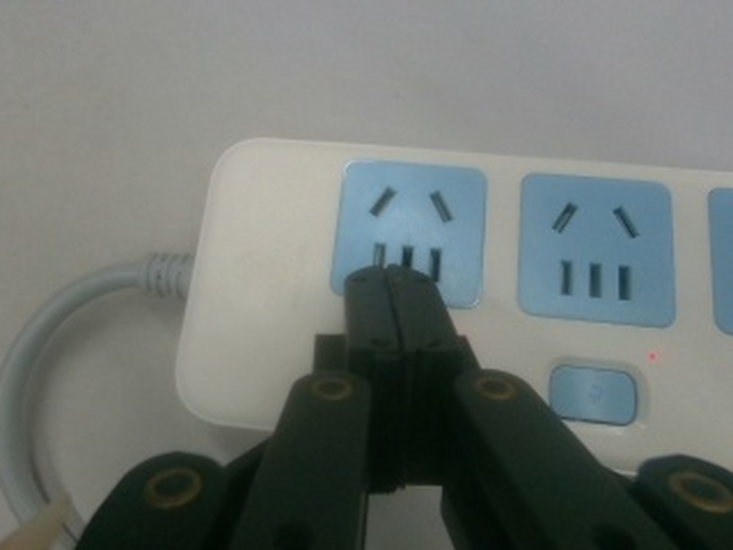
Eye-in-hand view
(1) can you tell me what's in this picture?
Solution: a dark robot gripper with its fingers closed is held over a power strip with a cord coming out of its left end.
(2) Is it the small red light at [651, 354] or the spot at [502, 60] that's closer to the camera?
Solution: the small red light at [651, 354]
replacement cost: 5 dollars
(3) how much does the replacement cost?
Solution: 5 dollars
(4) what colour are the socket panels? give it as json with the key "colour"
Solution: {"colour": "blue"}
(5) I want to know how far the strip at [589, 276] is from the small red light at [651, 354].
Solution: 0.8 inches
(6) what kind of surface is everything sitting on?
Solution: a plain, light grey surface
